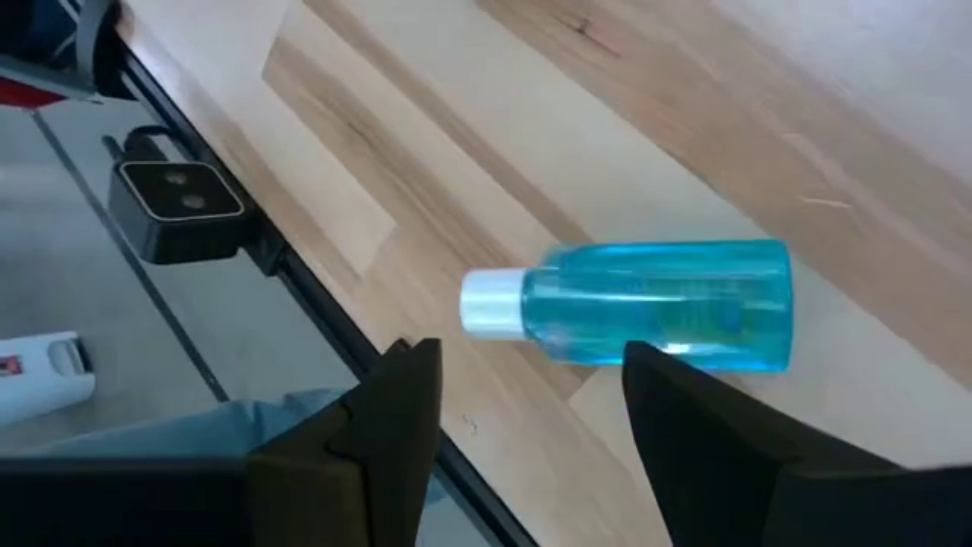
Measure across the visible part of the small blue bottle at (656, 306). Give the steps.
Real span ≈ 9.2 cm
Endpoints: (460, 306), (792, 306)
Span in the image = 792 - 460 = 332 px
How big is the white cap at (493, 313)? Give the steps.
Real span ≈ 2.2 cm
Endpoints: (493, 269), (493, 338)
Span in the image = 338 - 269 = 69 px
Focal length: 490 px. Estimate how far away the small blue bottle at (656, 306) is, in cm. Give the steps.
Distance from the camera = focal length * real span / span in the image = 490 * 9.2 / 332 = 13.6 cm
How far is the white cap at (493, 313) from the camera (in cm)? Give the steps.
Distance from the camera = focal length * real span / span in the image = 490 * 2.2 / 69 = 15.6 cm
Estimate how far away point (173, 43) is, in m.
0.288
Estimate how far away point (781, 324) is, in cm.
12.3
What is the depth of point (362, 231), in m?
0.224
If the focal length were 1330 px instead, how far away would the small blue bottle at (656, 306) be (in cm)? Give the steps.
Distance from the camera = focal length * real span / span in the image = 1330 * 9.2 / 332 = 36.9 cm
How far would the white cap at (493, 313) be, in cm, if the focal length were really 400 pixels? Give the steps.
Distance from the camera = focal length * real span / span in the image = 400 * 2.2 / 69 = 12.8 cm
